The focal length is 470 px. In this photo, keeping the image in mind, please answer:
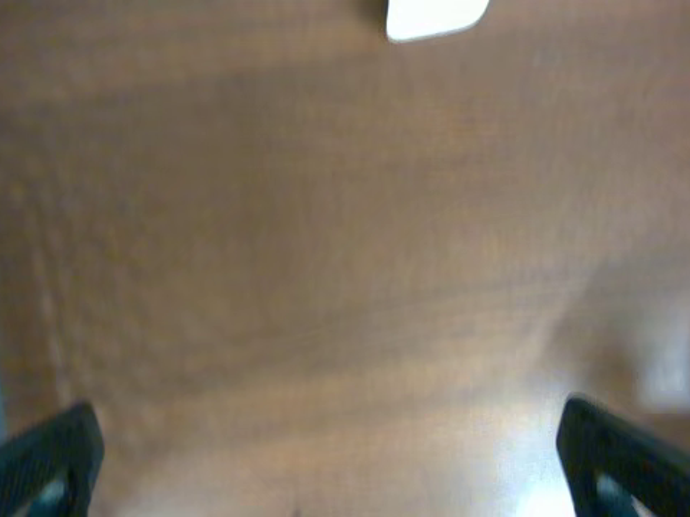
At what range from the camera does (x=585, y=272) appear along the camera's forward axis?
417 millimetres

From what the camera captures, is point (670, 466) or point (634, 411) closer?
point (670, 466)

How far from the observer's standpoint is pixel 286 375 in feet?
1.315

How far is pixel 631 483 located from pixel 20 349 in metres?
0.455

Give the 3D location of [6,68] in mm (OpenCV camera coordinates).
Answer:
(-299, -169, 401)

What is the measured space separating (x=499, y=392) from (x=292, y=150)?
279mm

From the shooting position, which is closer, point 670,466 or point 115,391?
point 670,466

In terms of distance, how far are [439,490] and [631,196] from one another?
312mm

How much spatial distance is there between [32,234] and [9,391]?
0.445 ft

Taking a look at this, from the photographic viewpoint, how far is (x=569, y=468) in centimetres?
9.3

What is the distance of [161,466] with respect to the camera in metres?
0.392

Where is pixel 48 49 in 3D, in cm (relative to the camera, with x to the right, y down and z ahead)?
(-26.3, -18.6, 40.4)

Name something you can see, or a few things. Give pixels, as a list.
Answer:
- scanner [437,15]

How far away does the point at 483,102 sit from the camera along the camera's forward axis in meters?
0.420

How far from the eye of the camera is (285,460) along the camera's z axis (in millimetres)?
397

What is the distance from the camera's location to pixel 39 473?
0.074 meters

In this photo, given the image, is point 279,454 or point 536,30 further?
point 536,30

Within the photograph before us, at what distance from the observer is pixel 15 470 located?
0.225 feet
